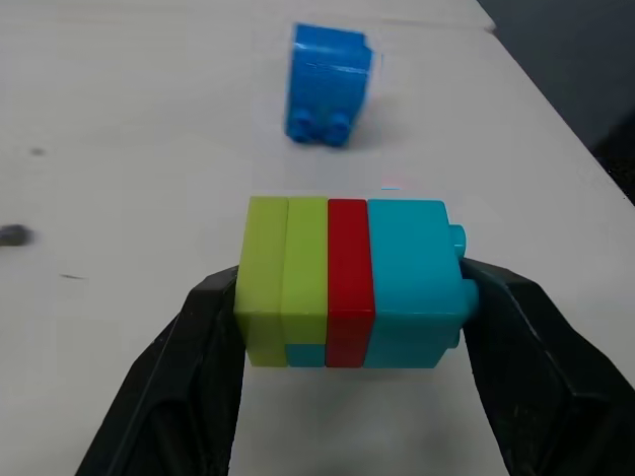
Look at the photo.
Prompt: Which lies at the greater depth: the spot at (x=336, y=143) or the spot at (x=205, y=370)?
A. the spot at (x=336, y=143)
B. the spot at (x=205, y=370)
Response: A.

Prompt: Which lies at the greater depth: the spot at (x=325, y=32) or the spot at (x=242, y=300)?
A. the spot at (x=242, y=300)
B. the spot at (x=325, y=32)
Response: B.

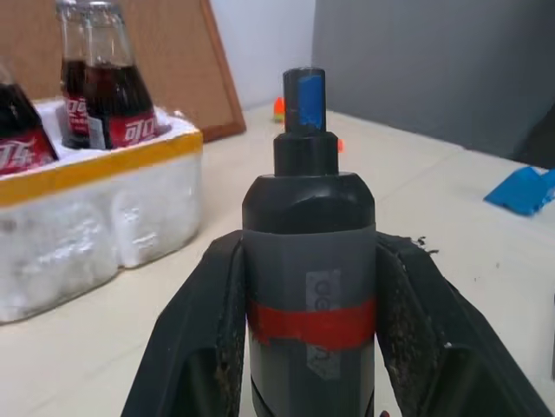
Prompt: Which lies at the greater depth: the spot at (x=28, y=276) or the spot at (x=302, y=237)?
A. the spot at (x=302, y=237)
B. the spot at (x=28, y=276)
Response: B.

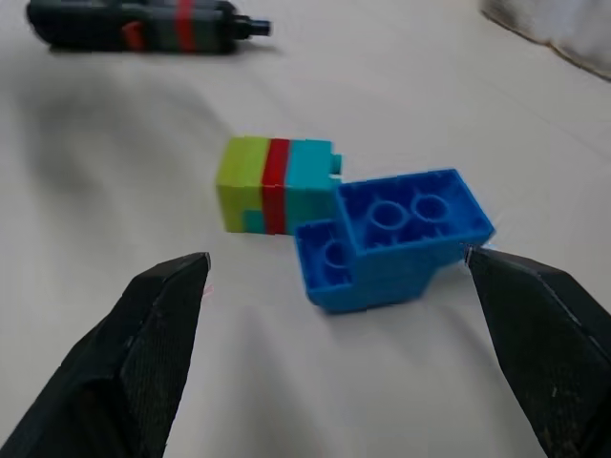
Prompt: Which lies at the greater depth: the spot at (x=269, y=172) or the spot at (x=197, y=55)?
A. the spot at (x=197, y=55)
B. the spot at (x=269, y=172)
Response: A.

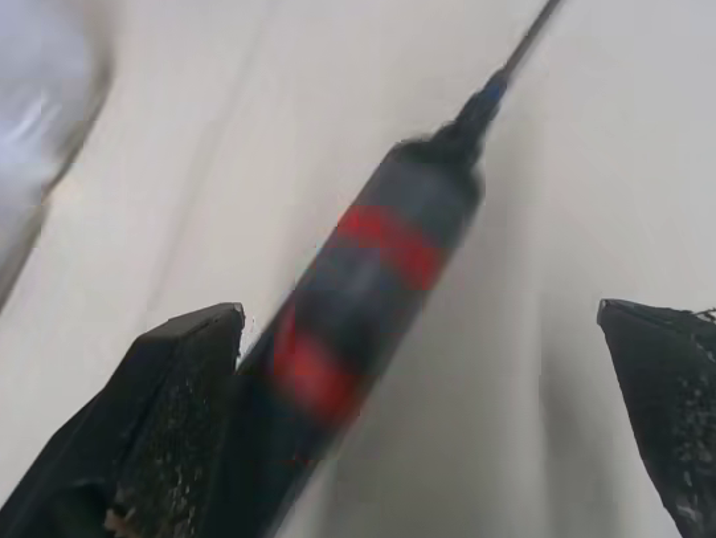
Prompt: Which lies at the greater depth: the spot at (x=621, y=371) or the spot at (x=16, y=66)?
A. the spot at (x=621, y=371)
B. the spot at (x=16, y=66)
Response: B.

